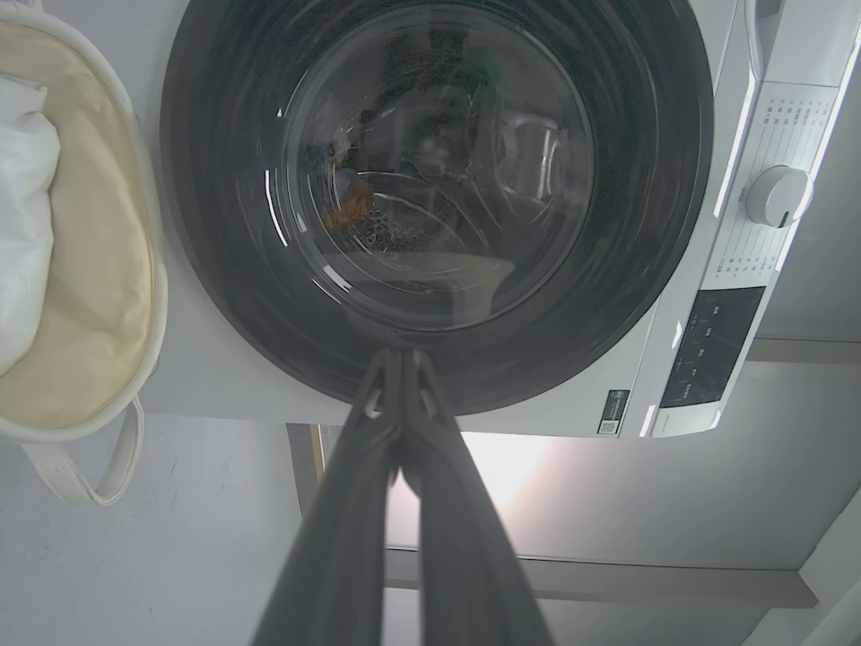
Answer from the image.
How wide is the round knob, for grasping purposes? roughly 4.2 centimetres
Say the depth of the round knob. The round knob sits about 35.6 centimetres away.
